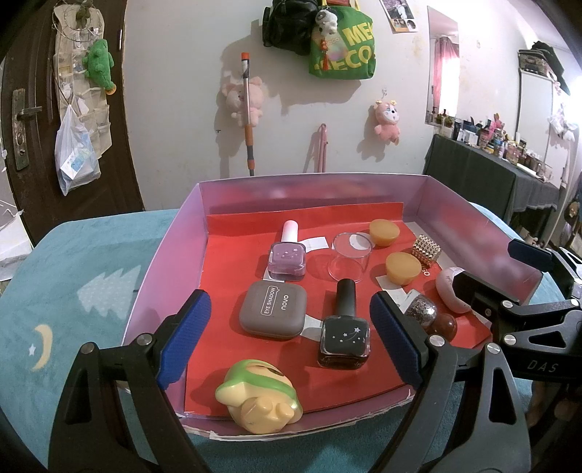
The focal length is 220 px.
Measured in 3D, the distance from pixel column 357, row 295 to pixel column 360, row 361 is 73 millimetres.
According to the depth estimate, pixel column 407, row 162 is 1254 millimetres from the camera.
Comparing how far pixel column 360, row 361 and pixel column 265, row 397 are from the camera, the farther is pixel column 360, row 361.
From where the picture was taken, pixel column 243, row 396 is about 81 millimetres away.
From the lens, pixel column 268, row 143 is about 1098 millimetres away.
